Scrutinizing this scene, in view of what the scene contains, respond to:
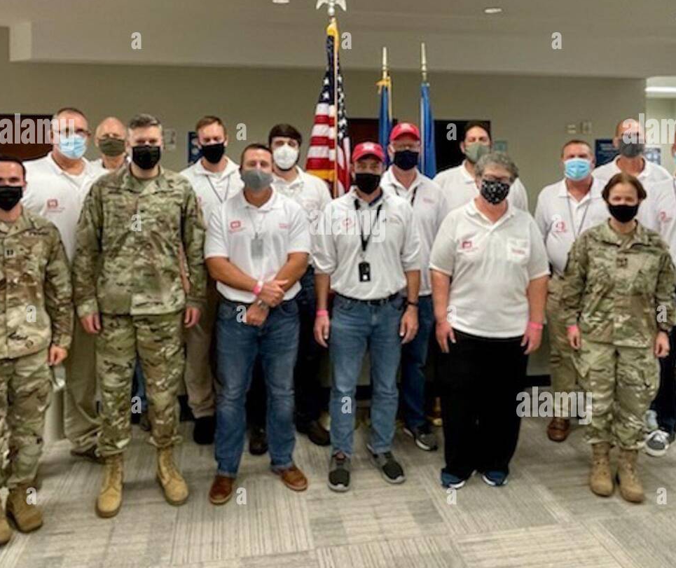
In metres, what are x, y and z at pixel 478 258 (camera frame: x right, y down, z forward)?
(0.63, -0.12, 2.95)

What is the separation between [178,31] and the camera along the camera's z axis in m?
7.29

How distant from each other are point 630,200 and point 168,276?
6.72ft

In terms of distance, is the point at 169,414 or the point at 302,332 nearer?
the point at 169,414

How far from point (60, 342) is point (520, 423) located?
87.6 inches

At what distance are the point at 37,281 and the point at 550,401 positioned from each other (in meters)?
3.10

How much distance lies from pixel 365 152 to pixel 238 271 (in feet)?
2.63

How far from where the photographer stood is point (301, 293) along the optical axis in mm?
3514

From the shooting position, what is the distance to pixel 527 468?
3420mm

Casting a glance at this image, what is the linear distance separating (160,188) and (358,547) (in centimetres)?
170

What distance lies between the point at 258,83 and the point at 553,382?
5.49 metres

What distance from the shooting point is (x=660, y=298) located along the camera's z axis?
298cm

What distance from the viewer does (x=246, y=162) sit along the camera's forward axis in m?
3.01

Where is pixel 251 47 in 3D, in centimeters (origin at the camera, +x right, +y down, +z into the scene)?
(-98, -267, 742)

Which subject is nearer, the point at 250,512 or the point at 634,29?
the point at 250,512

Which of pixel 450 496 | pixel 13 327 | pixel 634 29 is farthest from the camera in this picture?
pixel 634 29

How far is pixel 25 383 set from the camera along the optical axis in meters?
2.68

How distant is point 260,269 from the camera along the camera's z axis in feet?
9.69

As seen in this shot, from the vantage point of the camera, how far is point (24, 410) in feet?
8.92

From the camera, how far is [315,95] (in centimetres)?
803

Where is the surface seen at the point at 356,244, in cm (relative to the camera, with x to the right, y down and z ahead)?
(8, -18, 306)

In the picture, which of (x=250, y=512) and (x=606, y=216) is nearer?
(x=250, y=512)

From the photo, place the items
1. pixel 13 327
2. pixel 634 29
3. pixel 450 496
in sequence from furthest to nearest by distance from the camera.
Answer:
pixel 634 29 → pixel 450 496 → pixel 13 327
